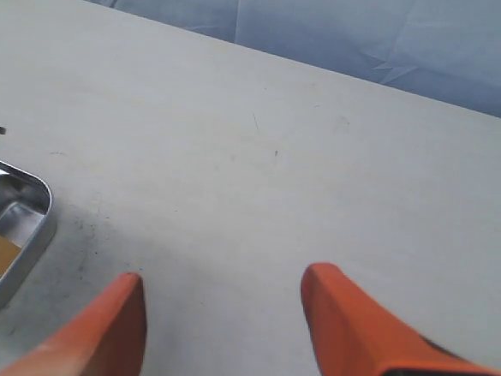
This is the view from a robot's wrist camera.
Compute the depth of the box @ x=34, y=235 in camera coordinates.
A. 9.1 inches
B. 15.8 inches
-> B
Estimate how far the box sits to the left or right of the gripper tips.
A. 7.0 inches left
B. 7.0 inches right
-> A
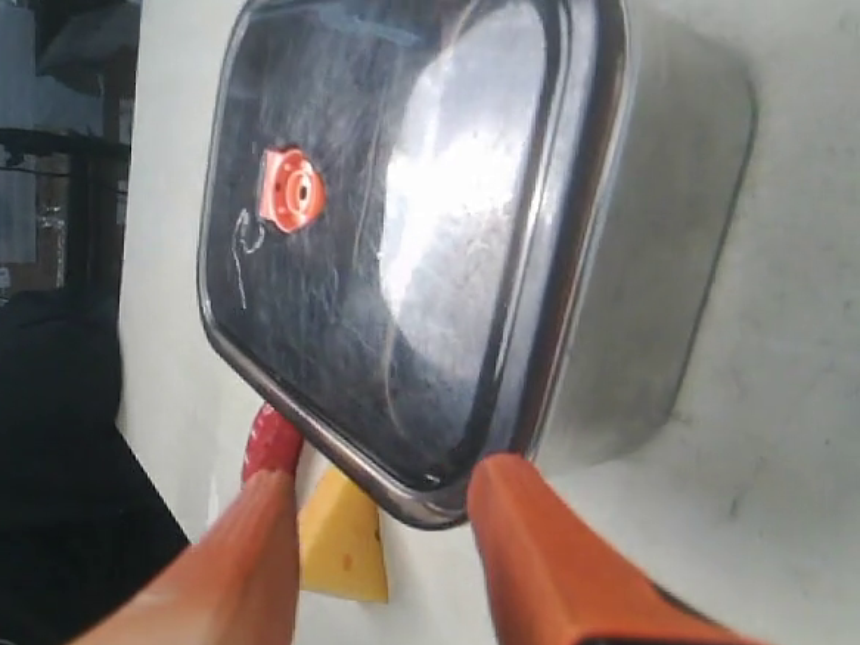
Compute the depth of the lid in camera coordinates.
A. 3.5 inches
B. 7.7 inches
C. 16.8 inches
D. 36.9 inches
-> B
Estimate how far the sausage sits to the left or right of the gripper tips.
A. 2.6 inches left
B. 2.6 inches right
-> A
